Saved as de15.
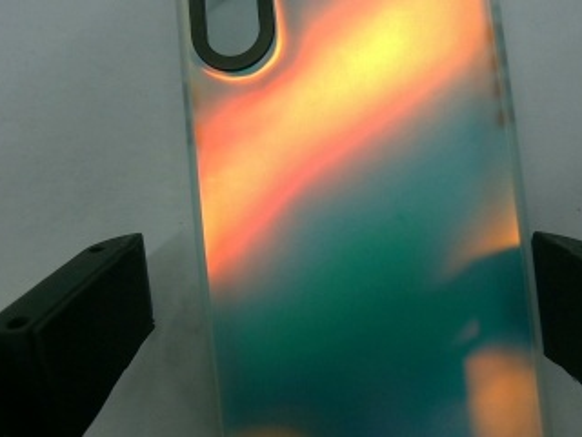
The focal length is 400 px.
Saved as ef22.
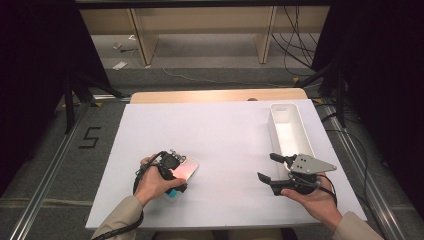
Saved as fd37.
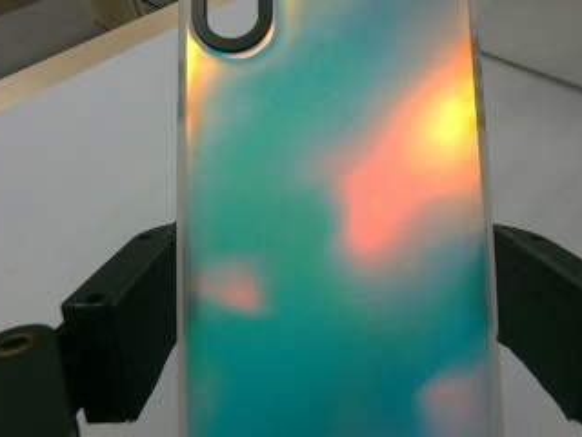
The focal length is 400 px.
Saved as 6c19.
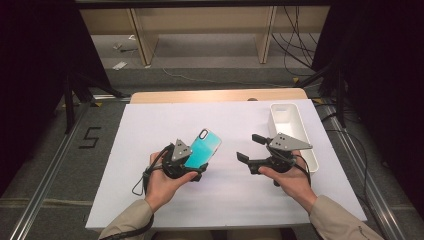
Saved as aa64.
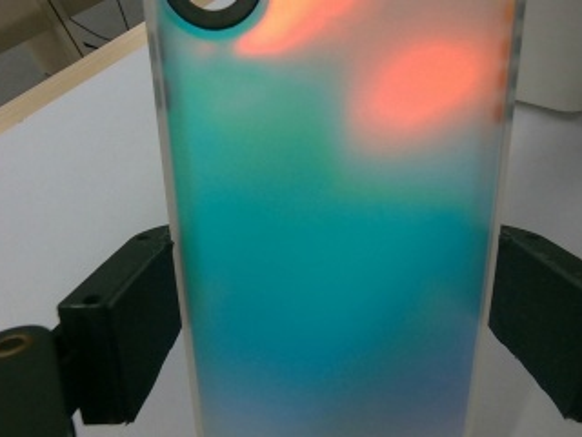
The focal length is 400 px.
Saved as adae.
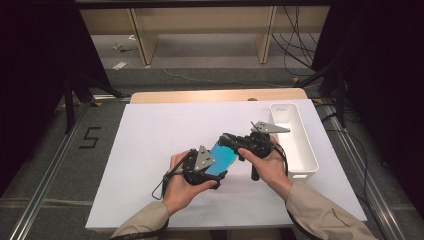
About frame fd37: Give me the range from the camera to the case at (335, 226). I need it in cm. 8.1
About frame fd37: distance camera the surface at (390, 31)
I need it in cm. 8.3
